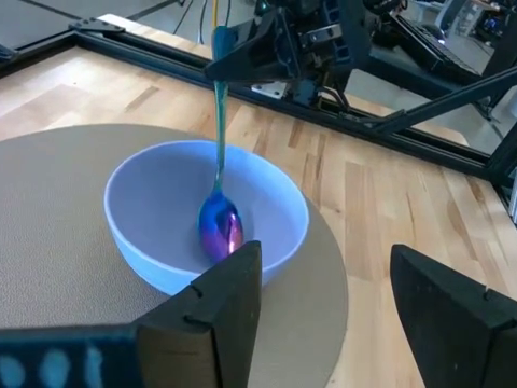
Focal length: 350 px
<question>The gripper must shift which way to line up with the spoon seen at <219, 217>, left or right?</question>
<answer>left</answer>
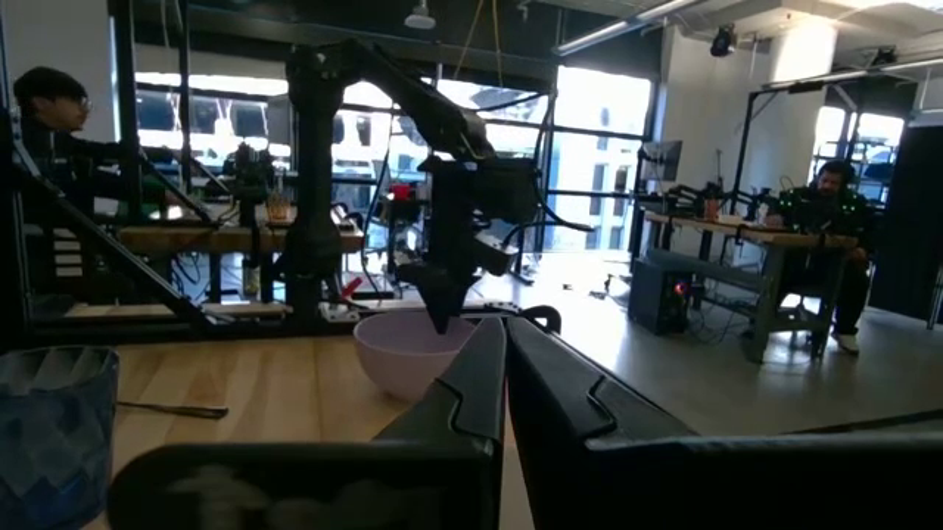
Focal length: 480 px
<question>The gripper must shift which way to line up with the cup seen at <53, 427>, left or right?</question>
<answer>left</answer>
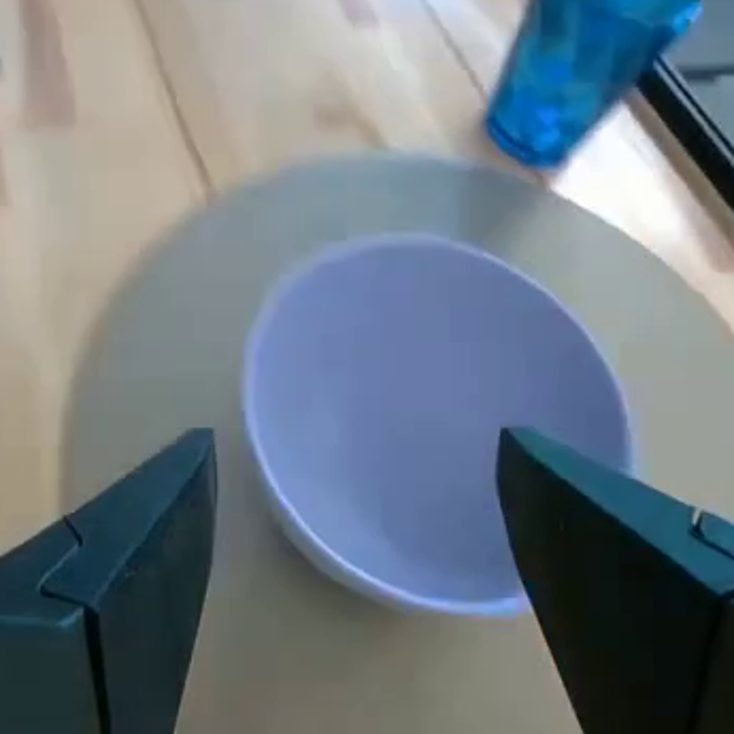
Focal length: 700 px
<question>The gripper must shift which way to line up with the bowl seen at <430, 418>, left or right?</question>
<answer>right</answer>
